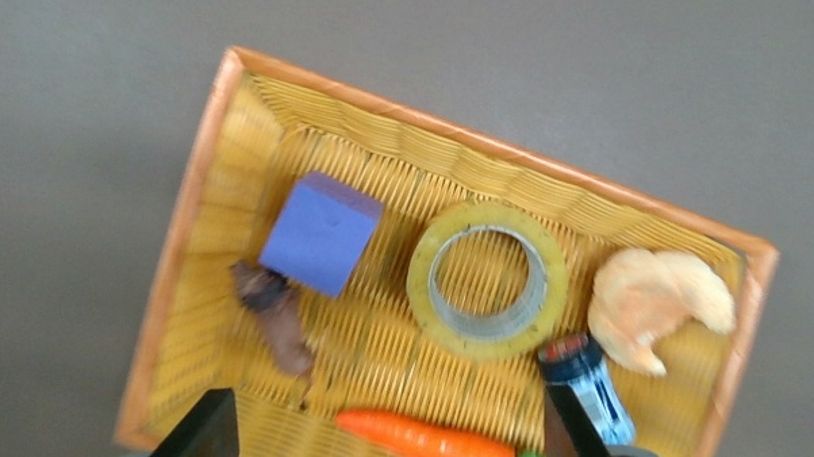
wrist-cam fingertip alignment to the yellow basket at <280, 121>:
Left 4 inches, then up 4 inches.
the tape at <502, 335> offset from fingertips along pointing direction:
8 inches.
end effector approach offset of the yellow basket at <280, 121>:
9 inches.
